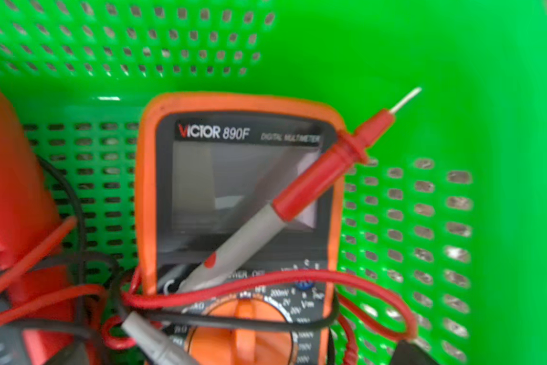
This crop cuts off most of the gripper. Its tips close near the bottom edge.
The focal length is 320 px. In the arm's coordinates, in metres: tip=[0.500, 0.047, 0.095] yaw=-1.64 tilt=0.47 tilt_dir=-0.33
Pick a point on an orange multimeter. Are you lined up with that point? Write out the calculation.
Orange multimeter: pixel (205, 180)
Spot straight below the gripper: (231, 327)
Error right in the picture ≈ -0.010 m
Error up in the picture ≈ 0.050 m
Picture right, in the arm's axes = (cos(yaw), sin(yaw)) = (cos(-1.64), sin(-1.64)) = (-0.069, -0.998)
Picture up, in the arm's axes = (-sin(yaw), cos(yaw)) = (0.998, -0.069)
Move = error right * picture right + error up * picture up = -0.010 * (-0.069, -0.998) + 0.050 * (0.998, -0.069) = (0.051, 0.007) m
Goal = tip + move = (0.500, 0.047) + (0.051, 0.007) = (0.551, 0.054) m
Distance to move = sqrt(0.051^2 + 0.007^2) = 0.051 m
Lined up (within 0.02 m)? 0.051 >= 0.02, so no
